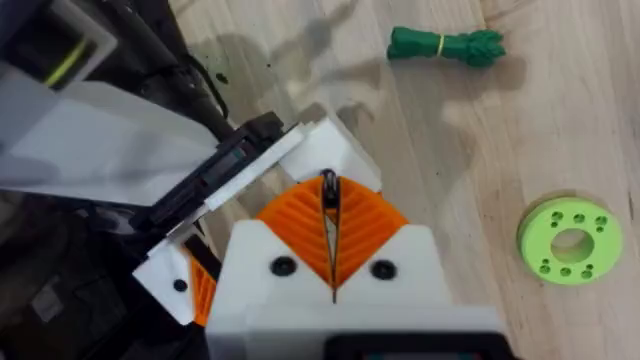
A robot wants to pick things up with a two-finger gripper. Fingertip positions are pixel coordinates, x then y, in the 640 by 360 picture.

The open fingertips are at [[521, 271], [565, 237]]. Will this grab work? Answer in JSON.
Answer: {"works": true}

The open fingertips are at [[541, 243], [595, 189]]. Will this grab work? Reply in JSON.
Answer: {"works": false, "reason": "finger_hits_object"}

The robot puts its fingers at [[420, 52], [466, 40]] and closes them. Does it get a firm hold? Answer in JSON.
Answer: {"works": false, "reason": "too_narrow"}

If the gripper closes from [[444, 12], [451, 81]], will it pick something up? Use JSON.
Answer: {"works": true}

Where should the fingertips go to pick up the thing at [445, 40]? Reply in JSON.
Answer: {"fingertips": [[440, 69], [446, 23]]}

